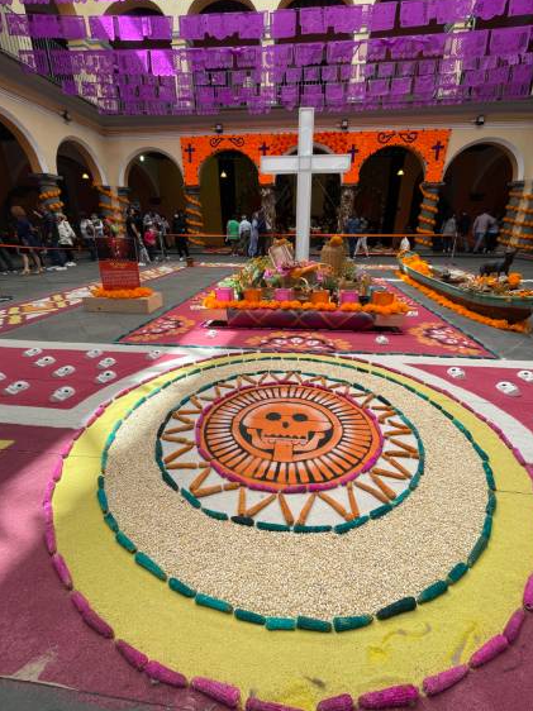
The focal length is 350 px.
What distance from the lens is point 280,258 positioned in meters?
5.79

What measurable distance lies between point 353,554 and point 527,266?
1259cm

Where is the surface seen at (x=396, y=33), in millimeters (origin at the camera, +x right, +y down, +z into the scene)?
(5145, -12704, 13615)

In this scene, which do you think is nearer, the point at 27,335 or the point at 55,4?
the point at 27,335

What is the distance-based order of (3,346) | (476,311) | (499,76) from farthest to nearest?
(499,76), (476,311), (3,346)

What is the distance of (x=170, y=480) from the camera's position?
1.94 meters

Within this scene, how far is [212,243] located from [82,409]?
1602 centimetres

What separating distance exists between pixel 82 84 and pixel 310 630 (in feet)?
49.6

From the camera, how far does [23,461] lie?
2190 mm

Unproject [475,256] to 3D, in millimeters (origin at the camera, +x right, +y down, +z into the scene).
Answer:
(7525, -3587, 12548)

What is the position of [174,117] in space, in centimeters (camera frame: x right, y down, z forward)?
(-337, -874, 1273)

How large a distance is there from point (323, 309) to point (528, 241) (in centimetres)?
1193

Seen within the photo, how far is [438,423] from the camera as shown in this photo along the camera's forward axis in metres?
2.46

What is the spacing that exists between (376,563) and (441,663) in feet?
1.21

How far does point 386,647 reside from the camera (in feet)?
4.03

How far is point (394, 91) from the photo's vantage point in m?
10.9

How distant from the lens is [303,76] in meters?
11.5

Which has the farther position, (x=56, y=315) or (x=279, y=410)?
(x=56, y=315)

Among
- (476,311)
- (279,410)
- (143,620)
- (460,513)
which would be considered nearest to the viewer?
(143,620)

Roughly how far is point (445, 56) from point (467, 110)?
2.00 metres

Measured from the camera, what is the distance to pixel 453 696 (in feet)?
3.66

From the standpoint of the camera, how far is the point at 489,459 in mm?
2129
